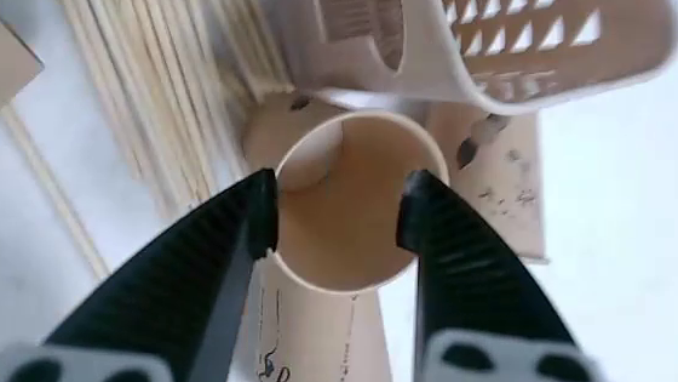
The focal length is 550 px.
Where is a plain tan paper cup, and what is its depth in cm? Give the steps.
Pixel: (323, 358)
Edge pixels: (260, 335), (383, 335)
Size in pixels = 383 − 260 = 123 px
True size ≈ 5.4 cm
Distance from the camera = focal length × true size ÷ size in pixels = 550 × 5.4 ÷ 123 = 24.1 cm
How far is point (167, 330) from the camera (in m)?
0.09
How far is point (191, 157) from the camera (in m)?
0.27
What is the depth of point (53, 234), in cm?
25.5
